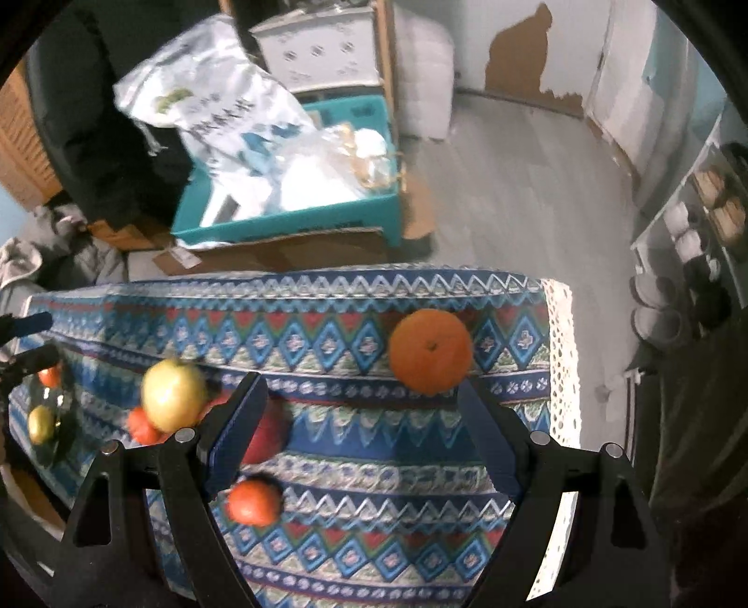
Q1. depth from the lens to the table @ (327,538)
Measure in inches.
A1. That's 7.8 in.

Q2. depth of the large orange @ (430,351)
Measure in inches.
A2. That's 7.8 in.

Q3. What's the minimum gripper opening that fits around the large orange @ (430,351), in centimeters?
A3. 6.6 cm, roughly.

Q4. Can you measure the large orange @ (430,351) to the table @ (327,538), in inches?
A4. About 7.8 in, straight-line.

